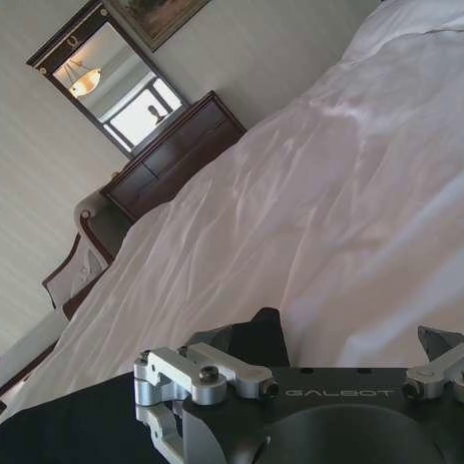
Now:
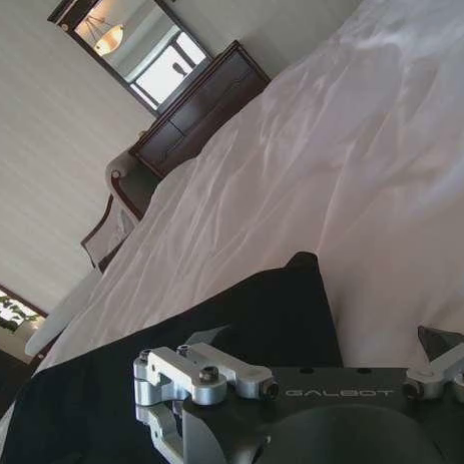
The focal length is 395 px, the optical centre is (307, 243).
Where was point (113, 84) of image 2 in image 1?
[87, 125]
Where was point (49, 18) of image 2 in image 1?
[28, 62]
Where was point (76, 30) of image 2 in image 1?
[54, 74]
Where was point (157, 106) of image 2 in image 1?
[132, 148]
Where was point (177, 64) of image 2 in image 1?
[153, 107]
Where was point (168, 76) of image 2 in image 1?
[143, 118]
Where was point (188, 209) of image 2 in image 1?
[162, 257]
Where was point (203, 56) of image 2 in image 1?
[180, 103]
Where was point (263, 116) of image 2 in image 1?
[236, 169]
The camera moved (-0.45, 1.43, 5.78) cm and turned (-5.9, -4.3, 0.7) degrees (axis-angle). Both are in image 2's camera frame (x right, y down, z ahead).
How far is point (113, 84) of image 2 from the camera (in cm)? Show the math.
In image 1: (87, 125)
Lens distortion: small
Without the rotation = (87, 125) rotated by (5.9, 4.3, -0.7) degrees = (116, 87)
Parallax in x = 116 - 113 = 3 px, too small to triangulate
Depth ≈ 319.3 cm
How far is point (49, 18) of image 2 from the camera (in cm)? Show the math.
In image 1: (28, 62)
Lens distortion: small
Without the rotation = (28, 62) rotated by (5.9, 4.3, -0.7) degrees = (55, 24)
Parallax in x = 55 - 49 = 6 px, too small to triangulate
Depth ≈ 287.0 cm
